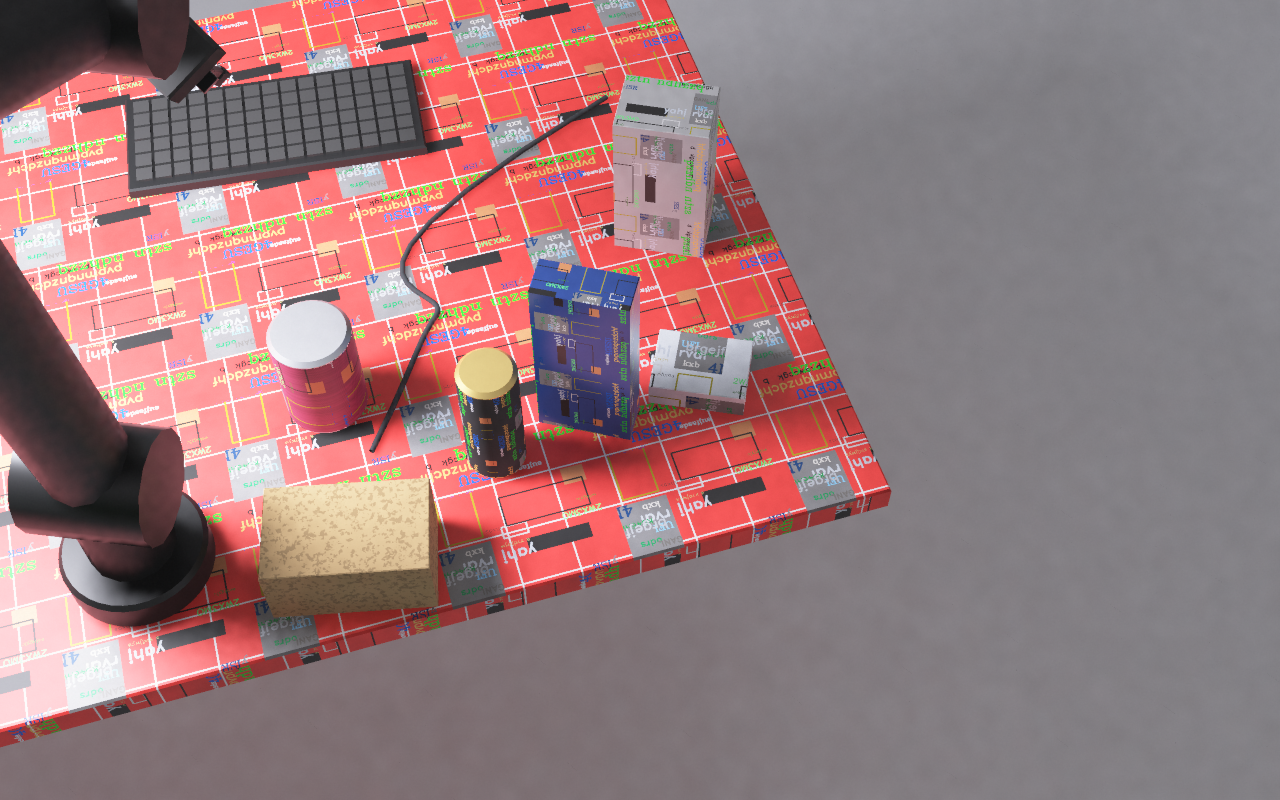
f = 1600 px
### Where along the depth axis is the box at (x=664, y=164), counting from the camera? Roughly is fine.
1.5 meters

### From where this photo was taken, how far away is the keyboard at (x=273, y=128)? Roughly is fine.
1.6 meters

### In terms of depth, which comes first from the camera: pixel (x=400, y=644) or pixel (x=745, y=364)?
pixel (x=745, y=364)

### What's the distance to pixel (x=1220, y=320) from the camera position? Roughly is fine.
2.7 meters

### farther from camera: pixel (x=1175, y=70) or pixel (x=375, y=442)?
pixel (x=1175, y=70)

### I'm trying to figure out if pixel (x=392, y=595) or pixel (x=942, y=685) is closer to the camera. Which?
pixel (x=392, y=595)

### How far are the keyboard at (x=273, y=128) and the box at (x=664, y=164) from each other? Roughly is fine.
0.4 meters

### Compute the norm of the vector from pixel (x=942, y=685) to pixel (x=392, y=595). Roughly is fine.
1.2 meters

